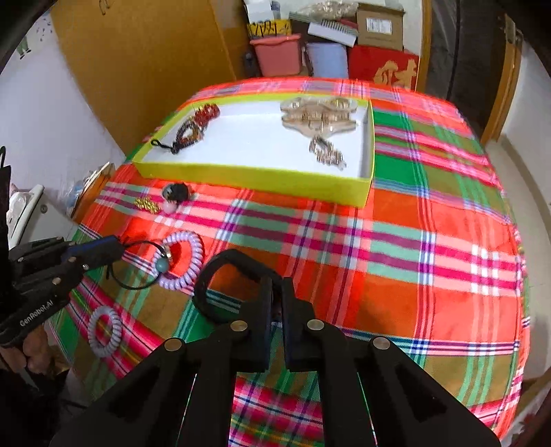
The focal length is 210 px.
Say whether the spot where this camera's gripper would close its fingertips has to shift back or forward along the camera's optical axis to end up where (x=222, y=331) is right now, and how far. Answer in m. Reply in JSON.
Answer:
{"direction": "back", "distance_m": 0.054}

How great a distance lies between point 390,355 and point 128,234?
25.3 centimetres

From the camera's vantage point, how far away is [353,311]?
126 mm

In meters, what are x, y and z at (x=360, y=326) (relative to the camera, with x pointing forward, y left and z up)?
(0.120, -0.056, -0.063)

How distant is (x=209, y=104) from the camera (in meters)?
0.269

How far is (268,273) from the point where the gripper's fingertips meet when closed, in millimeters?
16

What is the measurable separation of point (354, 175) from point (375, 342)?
15.6 cm

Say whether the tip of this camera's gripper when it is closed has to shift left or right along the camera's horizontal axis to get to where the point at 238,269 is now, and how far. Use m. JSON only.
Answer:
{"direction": "left", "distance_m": 0.028}

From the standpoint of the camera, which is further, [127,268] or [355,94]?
[355,94]

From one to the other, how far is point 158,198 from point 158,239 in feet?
0.190

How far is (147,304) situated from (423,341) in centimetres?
21.6

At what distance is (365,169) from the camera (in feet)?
0.589

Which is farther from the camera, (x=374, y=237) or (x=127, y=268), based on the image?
(x=127, y=268)

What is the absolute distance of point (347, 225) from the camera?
0.523 ft

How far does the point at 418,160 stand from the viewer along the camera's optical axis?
184 mm

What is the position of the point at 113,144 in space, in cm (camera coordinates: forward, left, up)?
(87.7, 92.5, 49.3)

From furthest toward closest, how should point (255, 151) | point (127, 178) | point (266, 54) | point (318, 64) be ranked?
point (318, 64) → point (266, 54) → point (127, 178) → point (255, 151)

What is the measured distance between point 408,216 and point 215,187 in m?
0.183

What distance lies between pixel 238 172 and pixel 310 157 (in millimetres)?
78

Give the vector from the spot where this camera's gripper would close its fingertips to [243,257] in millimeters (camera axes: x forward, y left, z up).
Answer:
(24, 24, 17)

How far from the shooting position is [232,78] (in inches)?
24.32

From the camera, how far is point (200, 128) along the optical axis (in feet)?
0.887

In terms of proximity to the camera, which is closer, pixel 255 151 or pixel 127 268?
pixel 127 268

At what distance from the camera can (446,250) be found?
0.426 ft

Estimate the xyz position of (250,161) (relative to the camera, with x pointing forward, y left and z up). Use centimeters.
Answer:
(21.7, 2.6, 7.4)

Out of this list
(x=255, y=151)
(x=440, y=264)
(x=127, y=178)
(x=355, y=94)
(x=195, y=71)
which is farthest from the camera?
(x=195, y=71)

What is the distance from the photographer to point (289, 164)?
20.4cm
